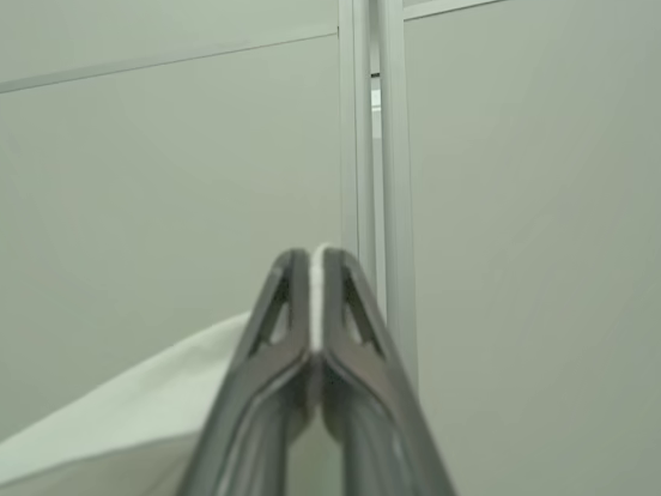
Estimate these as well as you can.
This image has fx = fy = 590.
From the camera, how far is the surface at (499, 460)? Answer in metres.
0.622 m from the camera.
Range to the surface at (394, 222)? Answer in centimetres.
The depth is 71.5 cm.
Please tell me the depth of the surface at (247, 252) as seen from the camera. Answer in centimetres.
Looks like 76.1 cm.
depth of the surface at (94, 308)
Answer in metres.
0.797 m, roughly.
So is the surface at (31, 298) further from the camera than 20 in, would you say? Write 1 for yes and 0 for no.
1
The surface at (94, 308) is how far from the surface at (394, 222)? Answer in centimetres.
My estimate is 42.3 cm.
